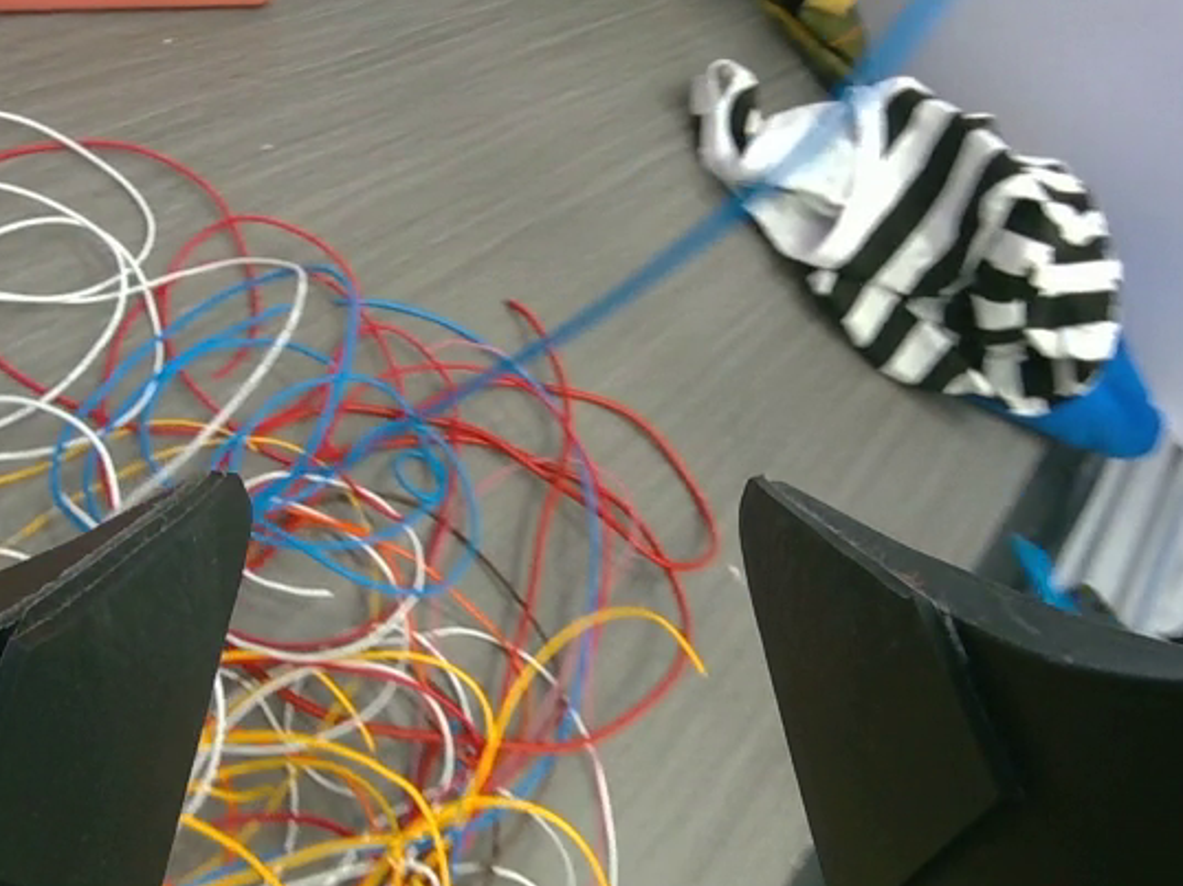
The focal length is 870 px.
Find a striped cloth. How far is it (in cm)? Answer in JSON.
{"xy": [957, 258], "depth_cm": 45.8}
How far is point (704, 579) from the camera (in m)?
0.381
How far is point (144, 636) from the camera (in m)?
0.107
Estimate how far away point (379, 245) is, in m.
0.378
